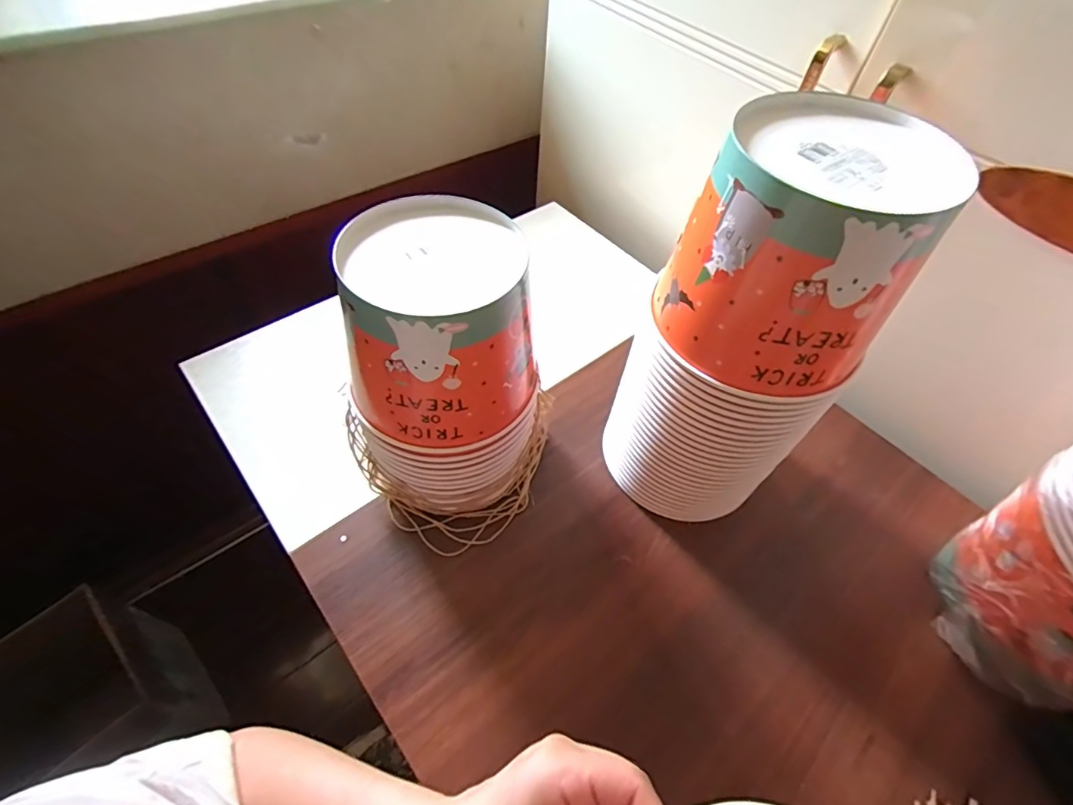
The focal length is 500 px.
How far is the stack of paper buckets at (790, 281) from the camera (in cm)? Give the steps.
Opposite edges: (889, 107), (630, 499)
Physical size ≈ 37.7 cm
Apparent size = √((889 − 630)² + (499 − 107)²) = 470 px
Depth = focal length × physical size ÷ apparent size = 500 × 37.7 ÷ 470 = 40.1 cm
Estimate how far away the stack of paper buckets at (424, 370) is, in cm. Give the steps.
Opposite edges: (424, 194), (454, 510)
Physical size ≈ 27.0 cm
Apparent size = √((454 − 424)² + (510 − 194)²) = 317 px
Depth = focal length × physical size ÷ apparent size = 500 × 27.0 ÷ 317 = 42.6 cm
